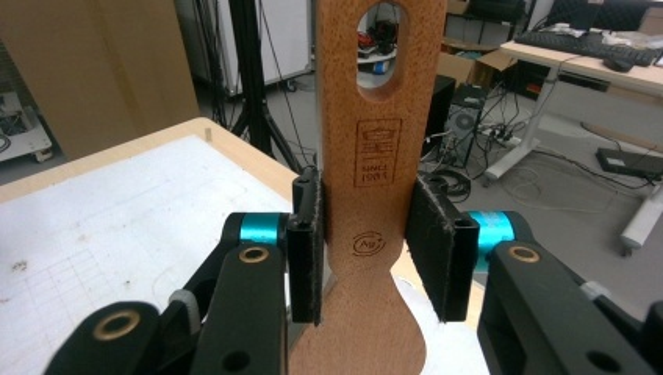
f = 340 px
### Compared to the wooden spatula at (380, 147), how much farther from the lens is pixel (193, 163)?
55 centimetres.

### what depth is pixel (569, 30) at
142 centimetres.

